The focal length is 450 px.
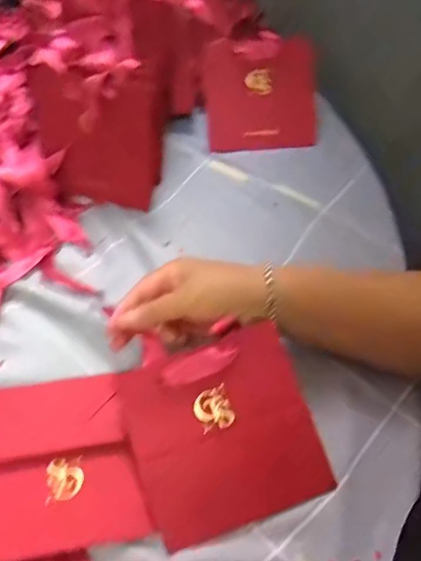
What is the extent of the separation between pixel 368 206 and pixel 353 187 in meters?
0.03

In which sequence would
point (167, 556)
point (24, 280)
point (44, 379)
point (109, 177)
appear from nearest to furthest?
point (167, 556), point (44, 379), point (24, 280), point (109, 177)

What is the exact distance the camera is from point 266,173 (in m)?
0.55

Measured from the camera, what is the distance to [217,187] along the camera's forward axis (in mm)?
553

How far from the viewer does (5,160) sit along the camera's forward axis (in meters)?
0.51

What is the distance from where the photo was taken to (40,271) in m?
0.49

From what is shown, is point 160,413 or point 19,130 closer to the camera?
point 160,413

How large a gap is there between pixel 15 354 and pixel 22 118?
314 millimetres

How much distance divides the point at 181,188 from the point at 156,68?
152mm

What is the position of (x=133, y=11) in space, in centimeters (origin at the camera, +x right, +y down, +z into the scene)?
(-8.8, -30.6, 50.9)

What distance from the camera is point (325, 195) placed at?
1.730 ft

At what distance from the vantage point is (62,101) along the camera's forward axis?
494 millimetres

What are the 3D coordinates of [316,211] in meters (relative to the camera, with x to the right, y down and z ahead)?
(0.124, -0.081, 0.527)

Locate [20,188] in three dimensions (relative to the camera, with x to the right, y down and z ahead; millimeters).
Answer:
(-211, -102, 496)

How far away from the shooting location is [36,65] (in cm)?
47.9

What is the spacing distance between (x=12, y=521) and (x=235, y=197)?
39.7 cm

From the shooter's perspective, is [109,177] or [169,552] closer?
[169,552]

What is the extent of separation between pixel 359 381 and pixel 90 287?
284 millimetres

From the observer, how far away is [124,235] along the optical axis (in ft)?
1.69

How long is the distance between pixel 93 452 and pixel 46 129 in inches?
14.29

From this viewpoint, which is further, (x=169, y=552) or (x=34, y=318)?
(x=34, y=318)

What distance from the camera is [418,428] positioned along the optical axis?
14.63 inches

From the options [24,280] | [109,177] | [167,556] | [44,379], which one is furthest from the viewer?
[109,177]
